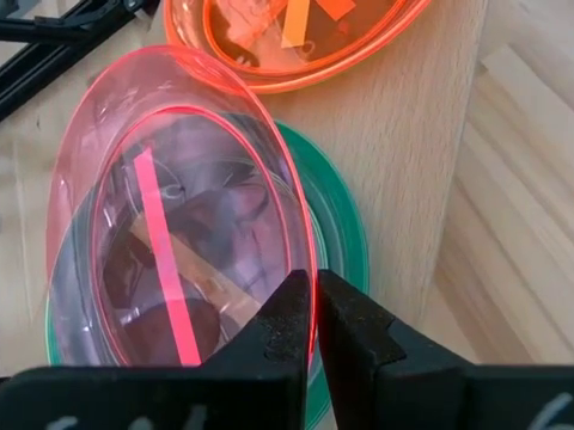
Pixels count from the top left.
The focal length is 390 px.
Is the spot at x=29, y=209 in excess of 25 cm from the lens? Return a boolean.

true

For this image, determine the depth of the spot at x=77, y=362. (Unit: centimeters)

about 16.3 cm

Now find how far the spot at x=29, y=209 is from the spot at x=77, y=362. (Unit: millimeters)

about 386 mm

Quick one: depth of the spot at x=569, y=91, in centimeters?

about 28.3 cm

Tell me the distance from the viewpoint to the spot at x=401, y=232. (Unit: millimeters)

about 153 mm

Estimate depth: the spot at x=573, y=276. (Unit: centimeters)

about 25.0 cm

